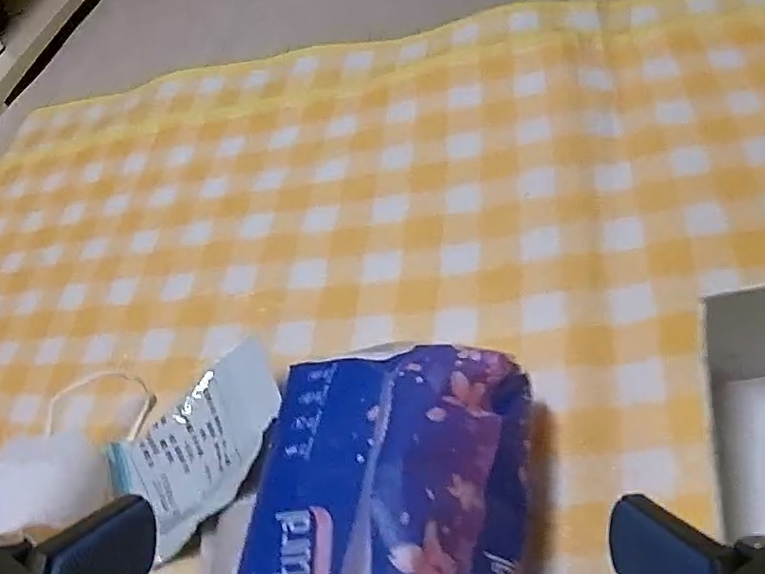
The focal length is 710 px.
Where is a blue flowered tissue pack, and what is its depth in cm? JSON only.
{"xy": [385, 538], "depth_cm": 19.1}
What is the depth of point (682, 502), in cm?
22.6
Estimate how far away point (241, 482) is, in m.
0.262
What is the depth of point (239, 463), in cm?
26.6
